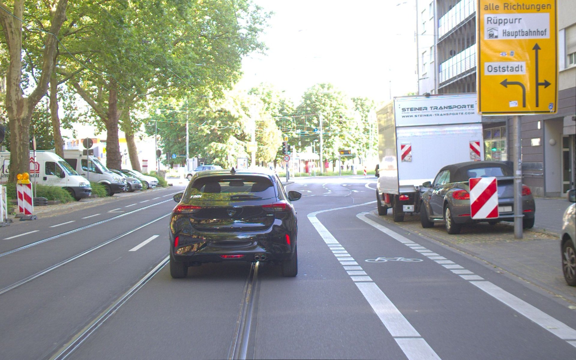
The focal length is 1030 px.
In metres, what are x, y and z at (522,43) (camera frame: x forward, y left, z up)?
(18.99, -4.36, 2.43)

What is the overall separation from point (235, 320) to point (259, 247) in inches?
96.6

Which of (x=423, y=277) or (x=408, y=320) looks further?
(x=423, y=277)

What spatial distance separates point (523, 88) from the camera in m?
19.0

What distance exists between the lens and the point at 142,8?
55093 millimetres

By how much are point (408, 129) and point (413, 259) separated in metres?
9.54

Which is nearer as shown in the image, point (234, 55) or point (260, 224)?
point (260, 224)

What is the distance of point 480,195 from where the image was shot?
62.5 feet

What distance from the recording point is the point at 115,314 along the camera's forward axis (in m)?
10.9

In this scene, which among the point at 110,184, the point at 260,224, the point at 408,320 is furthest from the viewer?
the point at 110,184

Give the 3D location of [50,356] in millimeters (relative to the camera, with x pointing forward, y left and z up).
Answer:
(8413, 1926, -1467)

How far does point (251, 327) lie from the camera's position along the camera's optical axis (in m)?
9.83

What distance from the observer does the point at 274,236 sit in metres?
12.9

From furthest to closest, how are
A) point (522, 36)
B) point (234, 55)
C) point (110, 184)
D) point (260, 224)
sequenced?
1. point (234, 55)
2. point (110, 184)
3. point (522, 36)
4. point (260, 224)

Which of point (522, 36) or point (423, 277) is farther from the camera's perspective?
point (522, 36)

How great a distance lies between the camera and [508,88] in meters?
19.0

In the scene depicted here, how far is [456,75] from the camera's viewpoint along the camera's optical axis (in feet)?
200

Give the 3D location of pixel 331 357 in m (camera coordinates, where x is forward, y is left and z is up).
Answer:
(8.15, -0.36, -1.43)

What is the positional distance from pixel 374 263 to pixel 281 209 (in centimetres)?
320

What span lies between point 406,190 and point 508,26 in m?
7.18

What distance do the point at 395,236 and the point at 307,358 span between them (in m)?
13.3

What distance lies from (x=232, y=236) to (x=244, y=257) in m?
0.31

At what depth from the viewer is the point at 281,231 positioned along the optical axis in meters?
12.9
